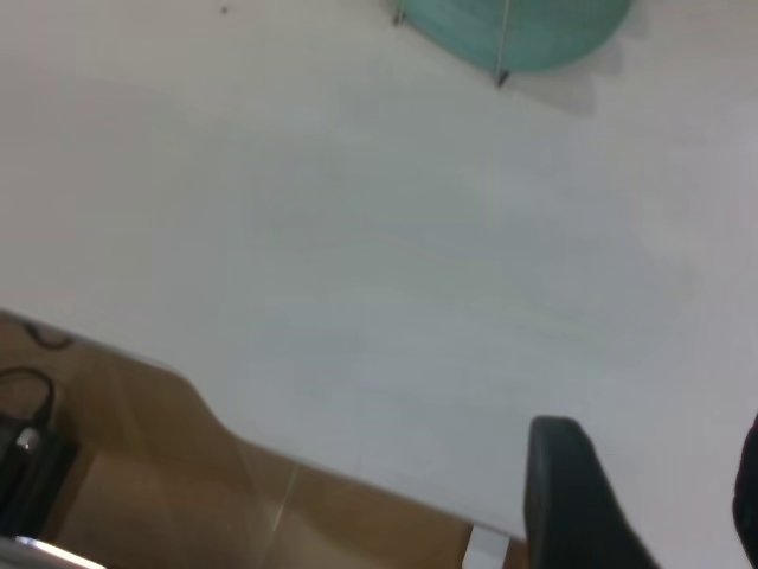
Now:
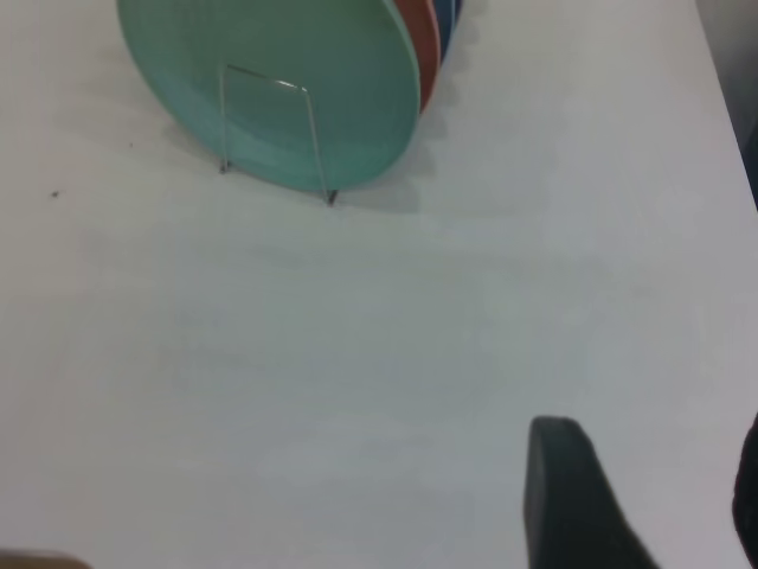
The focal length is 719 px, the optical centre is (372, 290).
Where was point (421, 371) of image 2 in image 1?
[548, 284]
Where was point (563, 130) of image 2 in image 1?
out of view
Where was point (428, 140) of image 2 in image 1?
[623, 35]
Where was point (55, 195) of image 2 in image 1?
[224, 11]
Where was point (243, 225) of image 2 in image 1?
[403, 87]
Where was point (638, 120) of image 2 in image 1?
out of view
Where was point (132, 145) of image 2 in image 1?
out of view
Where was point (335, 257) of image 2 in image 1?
[490, 144]
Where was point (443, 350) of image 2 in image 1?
[578, 268]
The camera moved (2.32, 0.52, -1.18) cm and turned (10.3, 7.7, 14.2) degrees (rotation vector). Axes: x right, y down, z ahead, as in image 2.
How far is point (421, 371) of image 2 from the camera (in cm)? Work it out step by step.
In image 1: (548, 284)
Lens distortion: small
With the camera's turn undone = (548, 284) rotated by (-10.3, -7.7, -14.2) degrees = (459, 381)
Shift in x = 459 − 421 = 38 px
Pixels from centre = 459 − 372 = 87 px
Depth = (focal length × move right − pixels from centre × move ahead) ÷ shift = (719 × 2.32 − 87 × (-1.18)) ÷ 38 = (1668.08 − (-102.66)) ÷ 38 = 1770.74 ÷ 38 = 46.6 cm
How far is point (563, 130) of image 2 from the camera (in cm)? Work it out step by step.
In image 1: out of view, so can't triangulate
Depth ≈ 57.8 cm
